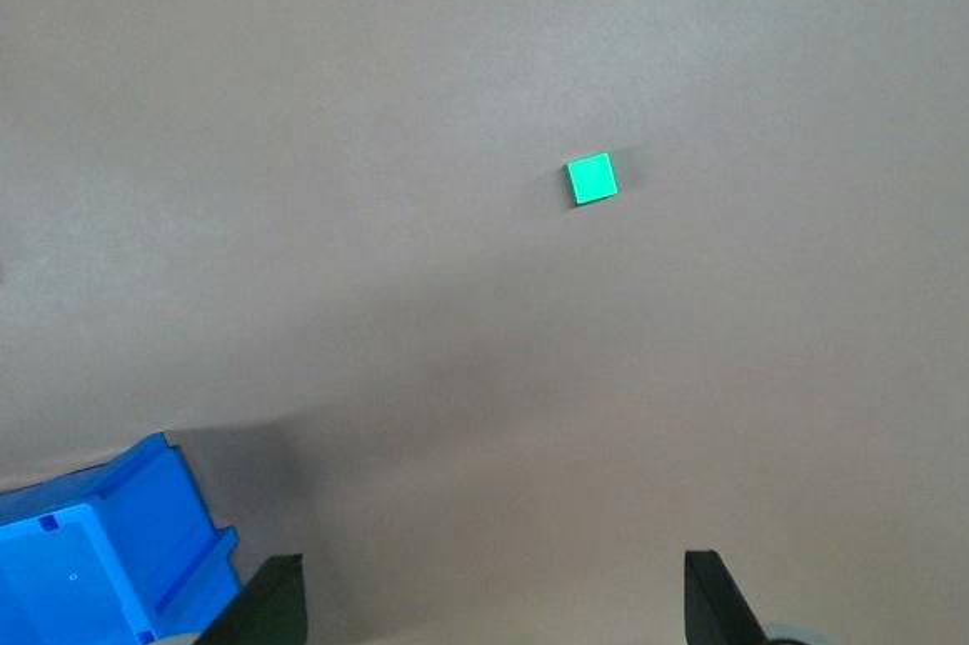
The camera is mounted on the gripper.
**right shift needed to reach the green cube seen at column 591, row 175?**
Yes.

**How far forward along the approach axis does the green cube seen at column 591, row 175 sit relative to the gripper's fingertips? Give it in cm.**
~40.4 cm.

